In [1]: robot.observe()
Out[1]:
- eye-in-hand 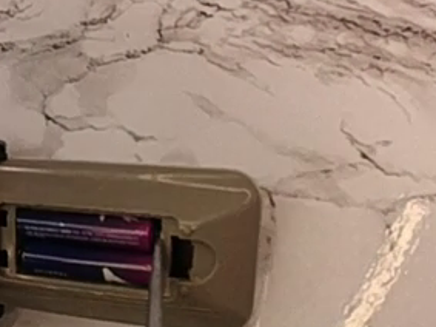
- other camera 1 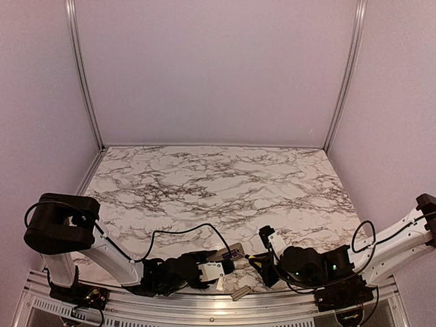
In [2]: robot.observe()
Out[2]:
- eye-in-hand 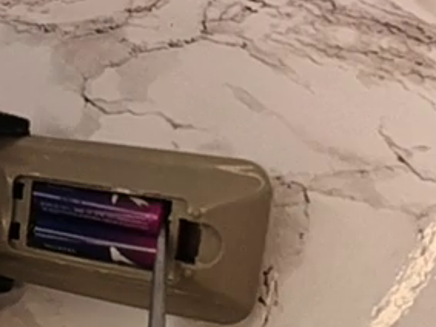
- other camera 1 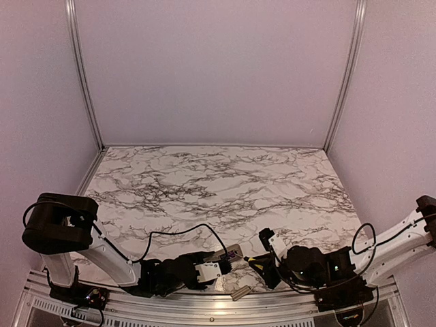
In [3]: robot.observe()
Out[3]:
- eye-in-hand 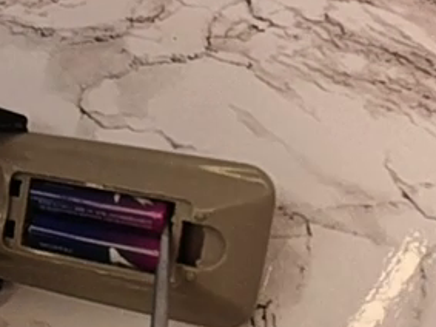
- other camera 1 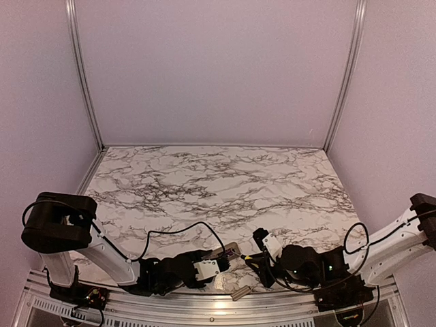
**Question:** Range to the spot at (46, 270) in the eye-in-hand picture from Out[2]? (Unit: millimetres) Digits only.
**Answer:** 156

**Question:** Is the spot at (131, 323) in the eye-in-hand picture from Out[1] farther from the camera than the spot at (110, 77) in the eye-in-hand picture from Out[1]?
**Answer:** nope

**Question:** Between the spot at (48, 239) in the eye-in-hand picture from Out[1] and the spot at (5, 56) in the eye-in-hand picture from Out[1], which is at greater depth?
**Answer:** spot at (5, 56) in the eye-in-hand picture from Out[1]

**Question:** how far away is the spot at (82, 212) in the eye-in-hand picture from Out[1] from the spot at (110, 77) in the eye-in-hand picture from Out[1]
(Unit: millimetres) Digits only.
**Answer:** 95

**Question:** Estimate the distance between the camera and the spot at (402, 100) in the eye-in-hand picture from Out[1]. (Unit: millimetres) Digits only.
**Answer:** 202

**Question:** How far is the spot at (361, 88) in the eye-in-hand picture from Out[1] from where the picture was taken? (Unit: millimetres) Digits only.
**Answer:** 207

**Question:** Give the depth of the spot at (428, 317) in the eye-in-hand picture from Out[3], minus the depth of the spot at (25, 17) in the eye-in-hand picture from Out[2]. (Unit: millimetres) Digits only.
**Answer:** -107

